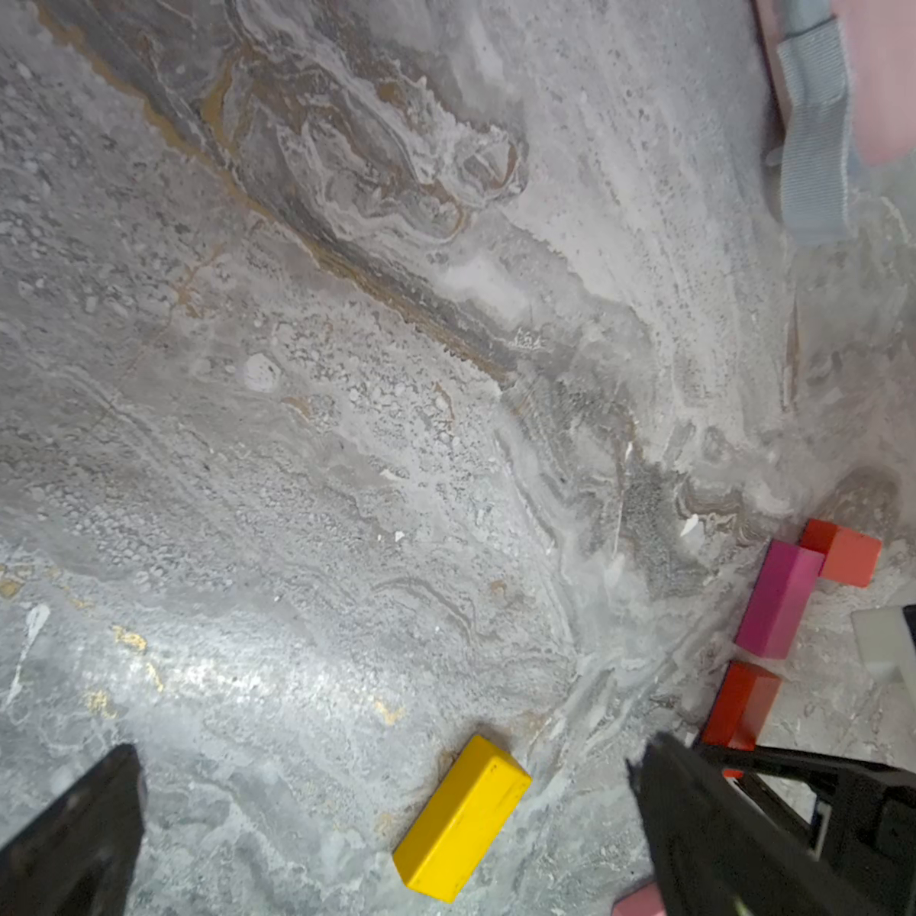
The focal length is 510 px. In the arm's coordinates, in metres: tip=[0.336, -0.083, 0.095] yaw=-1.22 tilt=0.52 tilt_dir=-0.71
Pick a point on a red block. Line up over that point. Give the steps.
Red block: at (851, 551)
Going straight down, the gripper lands at: (283, 583)
Error right in the image ≈ 0.322 m
Error up in the image ≈ -0.040 m (as if seen from straight overhead; perspective puts the point's pixel above the landing spot)
Image right, in the arm's axes = (cos(yaw), sin(yaw)) = (cos(-1.22), sin(-1.22)) = (0.344, -0.939)
Image up, in the arm's axes = (-sin(yaw), cos(yaw)) = (0.939, 0.344)
Move = error right * image right + error up * image up = 0.322 * (0.344, -0.939) + (-0.040) * (0.939, 0.344) = (0.073, -0.316) m
Target = tip + move = (0.336, -0.083) + (0.073, -0.316) = (0.409, -0.399) m
Distance to move = sqrt(0.073^2 + (-0.316)^2) = 0.324 m
Lined up already (within 0.02 m)? 0.324 >= 0.02, so no
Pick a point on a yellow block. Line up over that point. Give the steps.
Yellow block: at (475, 799)
Going straight down, the gripper lands at: (283, 583)
Error right in the image ≈ 0.069 m
Error up in the image ≈ -0.097 m
Image right, in the arm's axes = (cos(yaw), sin(yaw)) = (cos(-1.22), sin(-1.22)) = (0.344, -0.939)
Image up, in the arm's axes = (-sin(yaw), cos(yaw)) = (0.939, 0.344)
Move = error right * image right + error up * image up = 0.069 * (0.344, -0.939) + (-0.097) * (0.939, 0.344) = (-0.067, -0.098) m
Target = tip + move = (0.336, -0.083) + (-0.067, -0.098) = (0.269, -0.181) m
Distance to move = sqrt((-0.067)^2 + (-0.098)^2) = 0.119 m
Lined up already (within 0.02 m)? 0.119 >= 0.02, so no
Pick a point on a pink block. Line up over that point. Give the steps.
Pink block: at (790, 567)
Going straight down, the gripper lands at: (283, 583)
Error right in the image ≈ 0.266 m
Error up in the image ≈ -0.040 m (as if seen from straight overhead; perspective puts the point's pixel above the landing spot)
Image right, in the arm's axes = (cos(yaw), sin(yaw)) = (cos(-1.22), sin(-1.22)) = (0.344, -0.939)
Image up, in the arm's axes = (-sin(yaw), cos(yaw)) = (0.939, 0.344)
Move = error right * image right + error up * image up = 0.266 * (0.344, -0.939) + (-0.040) * (0.939, 0.344) = (0.054, -0.264) m
Target = tip + move = (0.336, -0.083) + (0.054, -0.264) = (0.390, -0.347) m
Distance to move = sqrt(0.054^2 + (-0.264)^2) = 0.269 m
Lined up already (within 0.02 m)? 0.269 >= 0.02, so no
